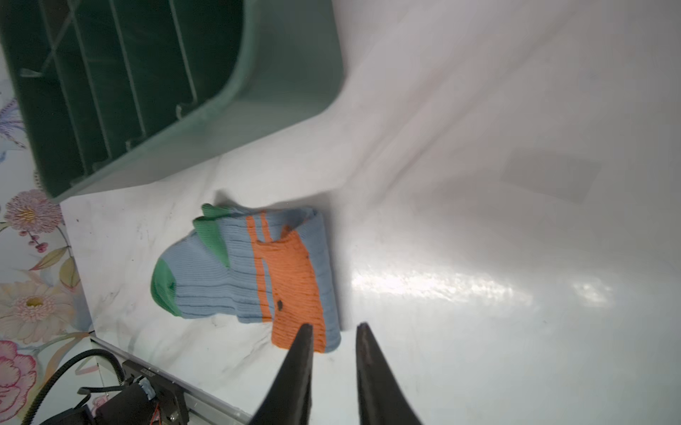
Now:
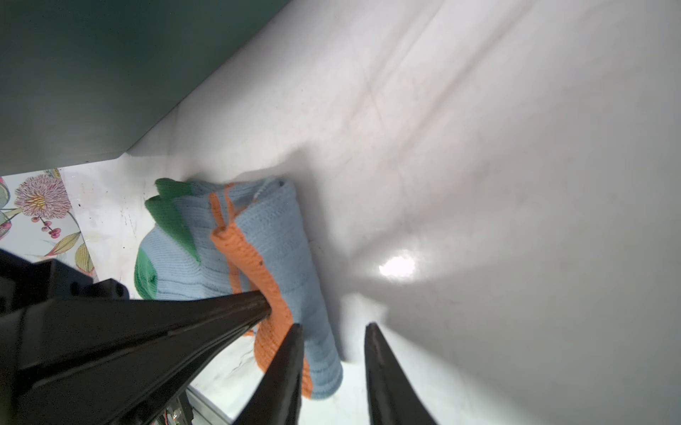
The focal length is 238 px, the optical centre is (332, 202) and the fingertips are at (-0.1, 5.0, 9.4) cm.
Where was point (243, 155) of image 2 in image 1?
[276, 191]
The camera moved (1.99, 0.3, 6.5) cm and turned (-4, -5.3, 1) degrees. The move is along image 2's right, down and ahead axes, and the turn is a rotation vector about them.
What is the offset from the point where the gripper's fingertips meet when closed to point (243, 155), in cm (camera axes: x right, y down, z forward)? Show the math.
Match in image 1: (276, 191)
Lens distortion: small
Without the rotation = (276, 191) rotated by (4, 5.3, -1) degrees = (298, 175)
Parallax in x = 298 - 243 = 55 px
Pixels from centre = 298 - 332 = -34 px
Depth = (focal length · move right - pixels from centre · move ahead) / parallax = (238 · 1.99 - (-34) · 6.5) / 55 = (473.62 - (-221)) / 55 = 694.62 / 55 = 12.6 cm
Right of the camera ≈ -4.7 cm
Down from the camera ≈ -2.3 cm
From the fingertips = (right, down, depth) - fingertips = (-4.7, -2.3, 12.6) - (-0.1, 5.0, 9.4) = (-4.6, -7.3, 3.2) cm
Would the fingertips close on that exact spot? no
